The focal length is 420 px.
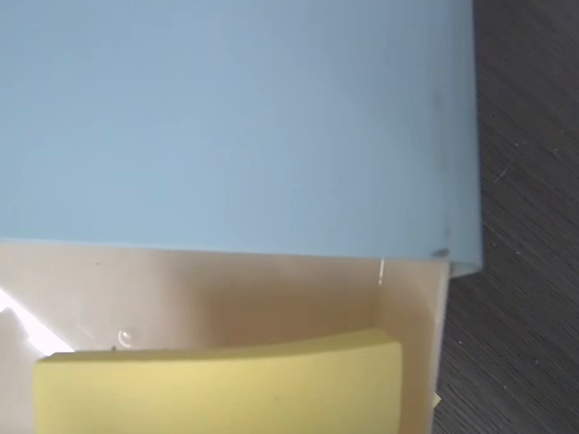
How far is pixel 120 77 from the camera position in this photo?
90 millimetres

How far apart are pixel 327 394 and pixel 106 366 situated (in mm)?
39

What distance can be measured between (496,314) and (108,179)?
24.6 centimetres

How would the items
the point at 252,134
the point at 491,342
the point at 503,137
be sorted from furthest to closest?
the point at 503,137, the point at 491,342, the point at 252,134

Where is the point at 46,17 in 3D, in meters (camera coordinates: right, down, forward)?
(-0.055, -0.042, 0.091)

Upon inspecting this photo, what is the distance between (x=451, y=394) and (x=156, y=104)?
0.231 meters

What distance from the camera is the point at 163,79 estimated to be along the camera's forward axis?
0.091 meters

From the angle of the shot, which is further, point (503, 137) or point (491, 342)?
point (503, 137)

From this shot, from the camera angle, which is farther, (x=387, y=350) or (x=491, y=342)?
(x=491, y=342)

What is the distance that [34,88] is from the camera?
0.087 metres

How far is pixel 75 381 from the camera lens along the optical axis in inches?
2.65

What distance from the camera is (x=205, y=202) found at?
85 millimetres

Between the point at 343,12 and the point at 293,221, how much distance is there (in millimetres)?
45

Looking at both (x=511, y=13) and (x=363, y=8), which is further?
(x=511, y=13)

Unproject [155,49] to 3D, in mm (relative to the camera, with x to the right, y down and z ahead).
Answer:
(-30, -34, 92)

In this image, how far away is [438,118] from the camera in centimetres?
9.5

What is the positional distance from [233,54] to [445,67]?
0.045 metres

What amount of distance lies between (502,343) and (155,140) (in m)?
0.243

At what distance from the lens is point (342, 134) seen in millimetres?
92

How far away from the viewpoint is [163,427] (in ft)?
0.218

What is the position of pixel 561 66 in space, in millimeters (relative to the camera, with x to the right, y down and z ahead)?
(173, -89, 310)

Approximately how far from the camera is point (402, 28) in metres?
0.099

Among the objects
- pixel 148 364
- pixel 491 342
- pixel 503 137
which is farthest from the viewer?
pixel 503 137
